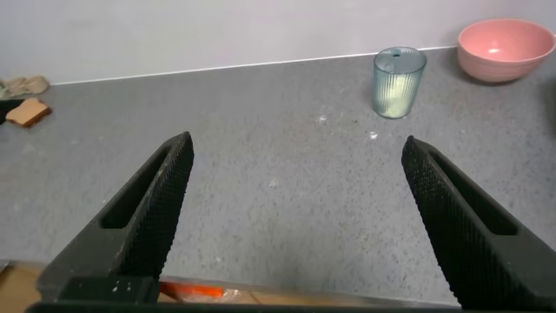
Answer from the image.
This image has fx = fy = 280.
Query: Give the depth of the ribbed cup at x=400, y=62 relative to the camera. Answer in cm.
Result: About 51.5 cm from the camera.
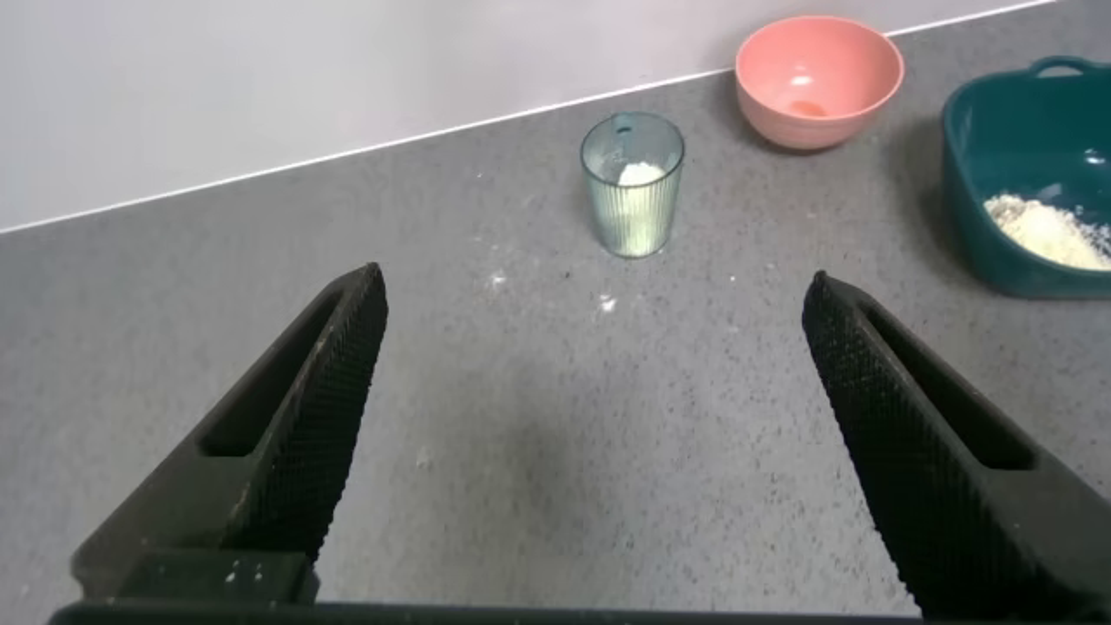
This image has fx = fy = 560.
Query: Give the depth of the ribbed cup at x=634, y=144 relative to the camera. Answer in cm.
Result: About 48.8 cm from the camera.
